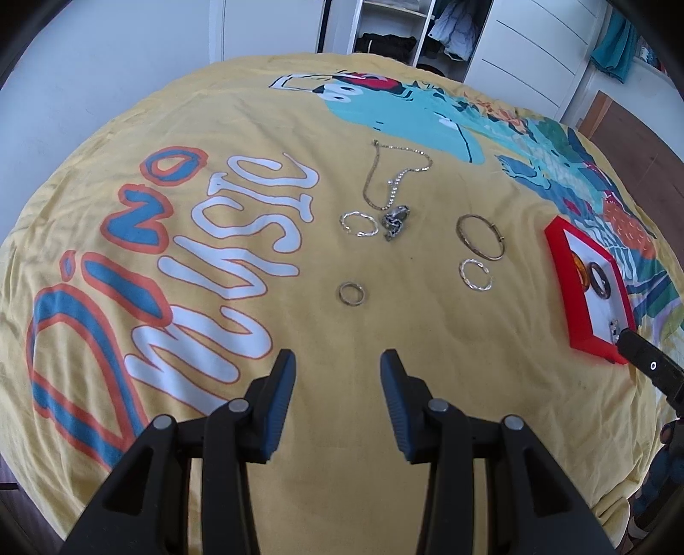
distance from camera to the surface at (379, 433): 15.1 cm
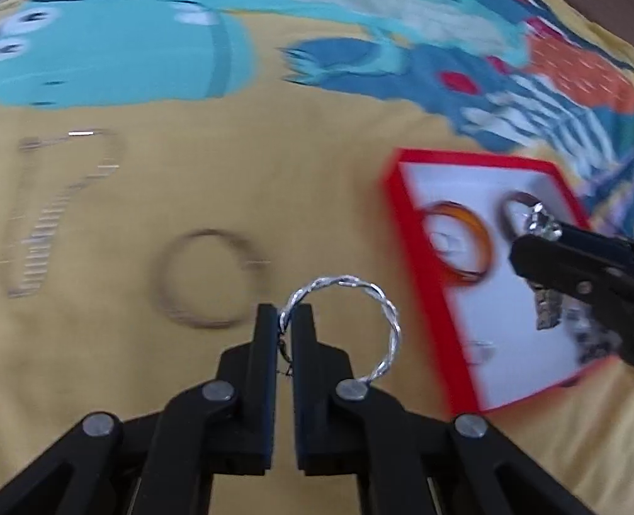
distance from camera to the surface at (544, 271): 14.1 cm
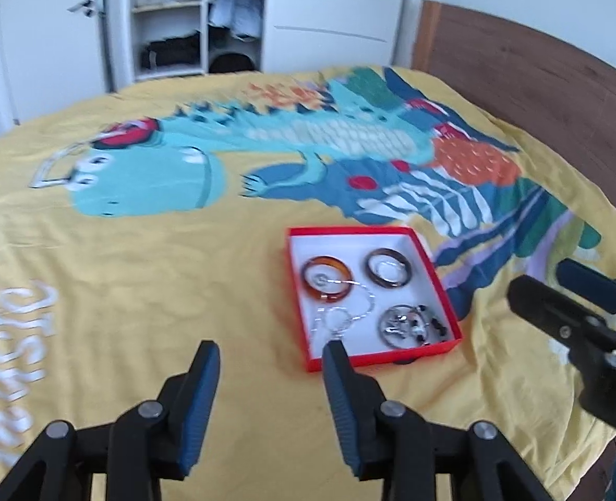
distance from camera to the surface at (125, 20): 100.0 cm
